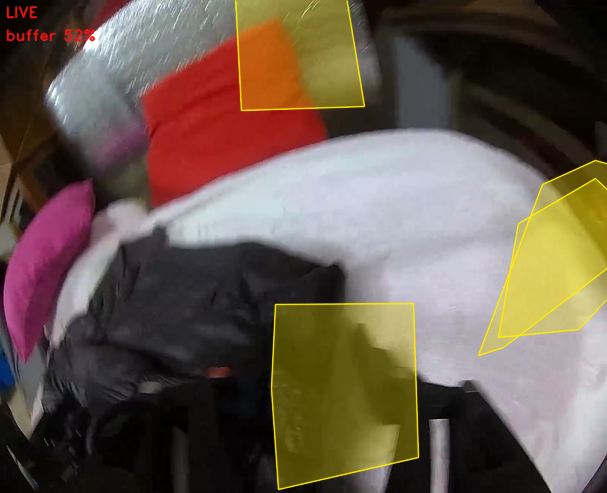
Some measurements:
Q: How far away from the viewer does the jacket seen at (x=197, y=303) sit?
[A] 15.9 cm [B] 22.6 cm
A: [A]
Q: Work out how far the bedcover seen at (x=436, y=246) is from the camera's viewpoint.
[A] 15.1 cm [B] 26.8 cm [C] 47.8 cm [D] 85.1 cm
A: [A]
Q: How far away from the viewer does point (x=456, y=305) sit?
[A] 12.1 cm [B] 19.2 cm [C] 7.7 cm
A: [A]
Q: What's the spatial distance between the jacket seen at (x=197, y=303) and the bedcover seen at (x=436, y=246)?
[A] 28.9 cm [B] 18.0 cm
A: [B]
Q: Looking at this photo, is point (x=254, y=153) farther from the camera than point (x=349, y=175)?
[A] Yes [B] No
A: [A]
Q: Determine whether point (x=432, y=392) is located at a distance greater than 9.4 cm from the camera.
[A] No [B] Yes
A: [A]
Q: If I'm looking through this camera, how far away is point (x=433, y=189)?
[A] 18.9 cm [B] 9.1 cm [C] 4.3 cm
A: [A]
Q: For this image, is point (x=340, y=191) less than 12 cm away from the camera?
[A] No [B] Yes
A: [A]
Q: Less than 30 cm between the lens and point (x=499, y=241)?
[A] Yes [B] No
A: [A]
